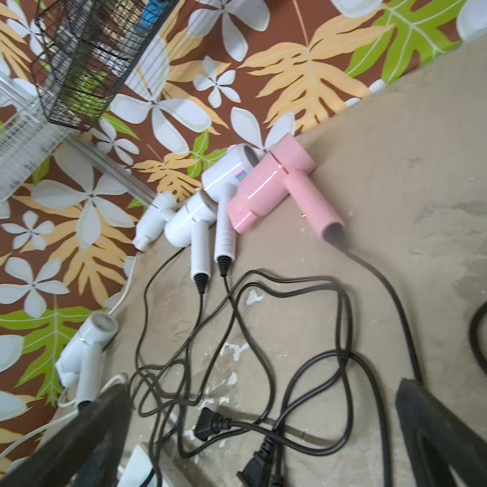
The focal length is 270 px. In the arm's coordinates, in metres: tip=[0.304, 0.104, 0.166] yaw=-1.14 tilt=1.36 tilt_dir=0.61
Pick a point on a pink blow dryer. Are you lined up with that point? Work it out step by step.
Pink blow dryer: at (278, 176)
Spot straight below the gripper: (419, 477)
Offset right in the picture ~ -0.051 m
Offset up in the picture ~ 0.330 m
Picture right, in the arm's axes = (cos(yaw), sin(yaw)) = (cos(-1.14), sin(-1.14)) = (0.418, -0.909)
Picture up, in the arm's axes = (-sin(yaw), cos(yaw)) = (0.909, 0.418)
Move = offset right * picture right + offset up * picture up = -0.051 * (0.418, -0.909) + 0.330 * (0.909, 0.418) = (0.279, 0.184) m
New position = tip + move = (0.304, 0.104) + (0.279, 0.184) = (0.583, 0.288) m
Length of the move = sqrt(0.279**2 + 0.184**2) = 0.334 m
Lined up (within 0.02 m)? 0.334 >= 0.02, so no
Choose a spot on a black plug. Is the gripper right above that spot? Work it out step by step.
Black plug: at (210, 425)
Spot straight below the gripper: (419, 477)
Offset right in the picture ~ -0.183 m
Offset up in the picture ~ 0.056 m
Picture right, in the arm's axes = (cos(yaw), sin(yaw)) = (cos(-1.14), sin(-1.14)) = (0.418, -0.909)
Picture up, in the arm's axes = (-sin(yaw), cos(yaw)) = (0.909, 0.418)
Move = offset right * picture right + offset up * picture up = -0.183 * (0.418, -0.909) + 0.056 * (0.909, 0.418) = (-0.026, 0.190) m
New position = tip + move = (0.304, 0.104) + (-0.026, 0.190) = (0.278, 0.294) m
Length of the move = sqrt((-0.026)**2 + 0.190**2) = 0.192 m
Lined up (within 0.02 m)? 0.192 >= 0.02, so no
